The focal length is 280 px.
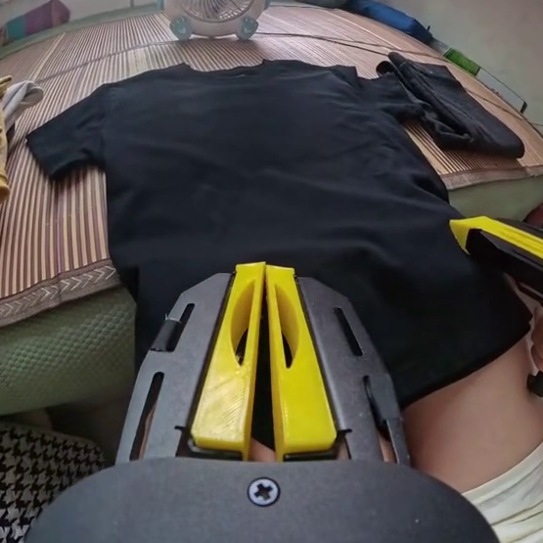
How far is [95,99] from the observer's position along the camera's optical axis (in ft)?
1.327

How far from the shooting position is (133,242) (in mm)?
265

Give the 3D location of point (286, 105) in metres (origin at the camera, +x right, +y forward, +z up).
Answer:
(0.024, 0.391, 0.263)

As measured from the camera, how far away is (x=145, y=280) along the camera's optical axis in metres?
0.233

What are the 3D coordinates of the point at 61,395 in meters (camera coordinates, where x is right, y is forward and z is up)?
(-0.272, 0.270, -0.158)

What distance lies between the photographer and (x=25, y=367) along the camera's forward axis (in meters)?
0.237

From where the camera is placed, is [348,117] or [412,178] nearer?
[412,178]

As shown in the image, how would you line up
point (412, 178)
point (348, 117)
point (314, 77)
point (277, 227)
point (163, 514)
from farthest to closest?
point (314, 77) → point (348, 117) → point (412, 178) → point (277, 227) → point (163, 514)

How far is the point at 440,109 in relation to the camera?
0.522 meters

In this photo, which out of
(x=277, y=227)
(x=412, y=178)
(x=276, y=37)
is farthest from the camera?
(x=276, y=37)

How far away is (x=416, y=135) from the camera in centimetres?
50.8

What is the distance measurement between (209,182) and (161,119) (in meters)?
0.163

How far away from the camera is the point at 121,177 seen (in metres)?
0.306

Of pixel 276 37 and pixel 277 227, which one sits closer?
pixel 277 227

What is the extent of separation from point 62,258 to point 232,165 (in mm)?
238

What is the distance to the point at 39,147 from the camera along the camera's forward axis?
34.6 cm

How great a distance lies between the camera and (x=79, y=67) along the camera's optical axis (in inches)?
21.71

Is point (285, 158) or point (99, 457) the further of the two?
point (99, 457)

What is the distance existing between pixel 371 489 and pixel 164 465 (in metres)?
0.045

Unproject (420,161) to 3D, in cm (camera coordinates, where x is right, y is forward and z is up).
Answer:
(23.2, 37.6, 17.2)

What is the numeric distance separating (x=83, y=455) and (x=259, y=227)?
2.177ft

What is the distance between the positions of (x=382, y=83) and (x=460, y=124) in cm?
21.0

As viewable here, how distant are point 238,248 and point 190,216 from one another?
0.227 ft
